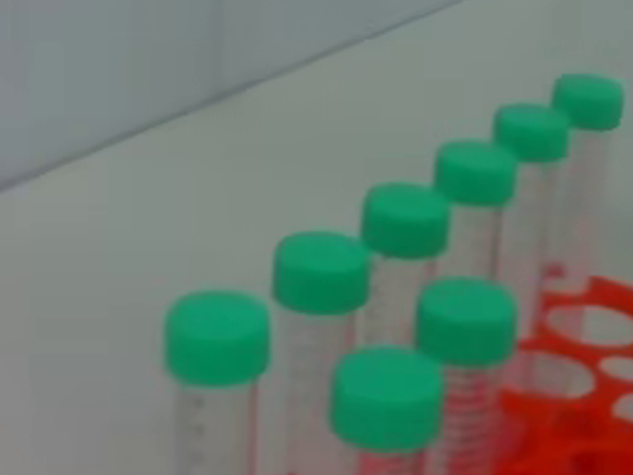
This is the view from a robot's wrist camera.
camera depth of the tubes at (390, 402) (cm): 26.0
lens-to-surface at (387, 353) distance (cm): 27.2
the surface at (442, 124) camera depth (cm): 71.3
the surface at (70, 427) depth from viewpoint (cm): 45.8
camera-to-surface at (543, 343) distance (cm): 42.1
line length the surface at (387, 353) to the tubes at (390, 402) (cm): 1.4
